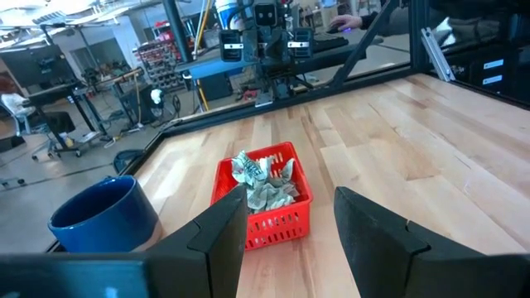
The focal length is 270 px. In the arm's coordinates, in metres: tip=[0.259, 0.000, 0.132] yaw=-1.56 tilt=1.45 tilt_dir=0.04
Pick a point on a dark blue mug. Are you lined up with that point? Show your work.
Dark blue mug: at (105, 222)
Going straight down, the gripper lands: below the picture
Gap right in the picture: about -0.220 m
Gap up in the picture: about 0.138 m
Picture right, in the arm's axes = (cos(yaw), sin(yaw)) = (cos(-1.56), sin(-1.56)) = (0.011, -1.000)
Picture up, in the arm's axes = (-sin(yaw), cos(yaw)) = (1.000, 0.011)
Move = gap right * picture right + gap up * picture up = -0.220 * (0.011, -1.000) + 0.138 * (1.000, 0.011) = (0.136, 0.222) m
Target = tip + move = (0.259, 0.000) + (0.136, 0.222) = (0.395, 0.222) m
Distance to move = sqrt(0.136^2 + 0.222^2) = 0.260 m
Lined up (within 0.02 m)? 0.260 >= 0.02, so no
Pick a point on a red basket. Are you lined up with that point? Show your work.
Red basket: at (277, 226)
Going straight down, the gripper lands: below the picture
Gap right in the picture: about -0.029 m
Gap up in the picture: about 0.101 m
Picture right, in the arm's axes = (cos(yaw), sin(yaw)) = (cos(-1.56), sin(-1.56)) = (0.011, -1.000)
Picture up, in the arm's axes = (-sin(yaw), cos(yaw)) = (1.000, 0.011)
Move = gap right * picture right + gap up * picture up = -0.029 * (0.011, -1.000) + 0.101 * (1.000, 0.011) = (0.101, 0.030) m
Target = tip + move = (0.259, 0.000) + (0.101, 0.030) = (0.360, 0.030) m
Distance to move = sqrt(0.101^2 + 0.030^2) = 0.105 m
Lined up (within 0.02 m)? 0.105 >= 0.02, so no
